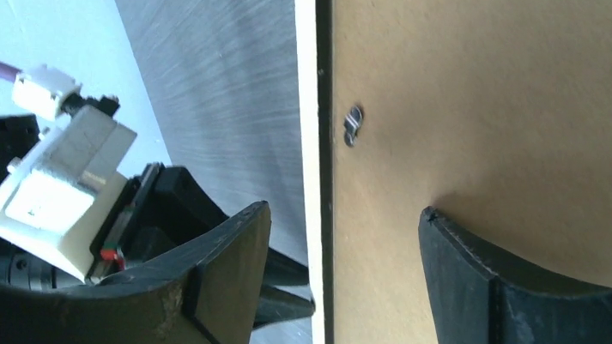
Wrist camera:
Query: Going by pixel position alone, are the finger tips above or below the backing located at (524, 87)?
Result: below
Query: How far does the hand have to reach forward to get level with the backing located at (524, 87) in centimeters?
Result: 0.6
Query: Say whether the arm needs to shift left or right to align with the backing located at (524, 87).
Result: right
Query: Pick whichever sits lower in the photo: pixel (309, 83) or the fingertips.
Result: the fingertips
